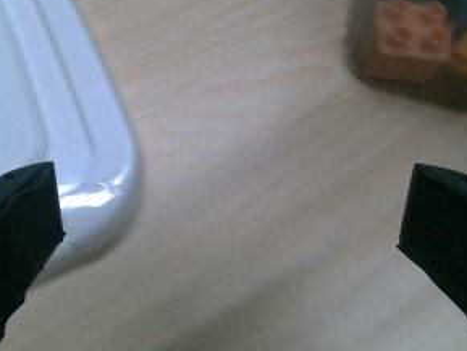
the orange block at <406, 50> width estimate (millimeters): 39
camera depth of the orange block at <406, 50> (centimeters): 17
